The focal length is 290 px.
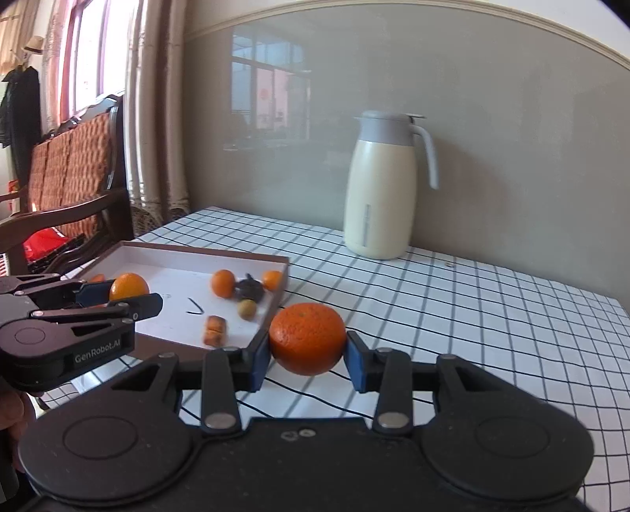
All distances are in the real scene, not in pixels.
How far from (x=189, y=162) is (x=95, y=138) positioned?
45.1 centimetres

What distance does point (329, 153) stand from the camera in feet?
2.102

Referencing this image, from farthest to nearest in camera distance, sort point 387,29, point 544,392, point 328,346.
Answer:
point 387,29, point 544,392, point 328,346

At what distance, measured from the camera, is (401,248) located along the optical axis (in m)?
0.553

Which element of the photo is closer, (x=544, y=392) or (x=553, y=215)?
(x=544, y=392)

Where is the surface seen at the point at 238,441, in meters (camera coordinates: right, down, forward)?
(-0.015, 0.035, 0.051)

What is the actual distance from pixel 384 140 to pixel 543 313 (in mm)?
420

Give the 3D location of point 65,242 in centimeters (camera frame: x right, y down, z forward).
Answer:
(-94.7, -10.2, 84.2)

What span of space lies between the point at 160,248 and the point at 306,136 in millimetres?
414

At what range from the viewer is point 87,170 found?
832 millimetres

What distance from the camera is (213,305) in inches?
15.96

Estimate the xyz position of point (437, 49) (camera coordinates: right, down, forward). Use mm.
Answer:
(261, -450, 434)

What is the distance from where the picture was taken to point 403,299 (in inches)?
17.39

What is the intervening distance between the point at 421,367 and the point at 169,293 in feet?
1.379

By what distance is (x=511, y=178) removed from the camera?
18.92 inches

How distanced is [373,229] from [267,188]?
34.6 cm

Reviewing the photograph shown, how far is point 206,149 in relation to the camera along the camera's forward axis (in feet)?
2.566

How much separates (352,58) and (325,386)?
634 mm

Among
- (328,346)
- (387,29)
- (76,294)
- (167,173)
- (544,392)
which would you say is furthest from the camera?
(167,173)

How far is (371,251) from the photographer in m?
0.547

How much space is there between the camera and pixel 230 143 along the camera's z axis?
73.9 cm

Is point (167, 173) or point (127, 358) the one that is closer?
point (127, 358)

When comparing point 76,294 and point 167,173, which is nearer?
point 76,294
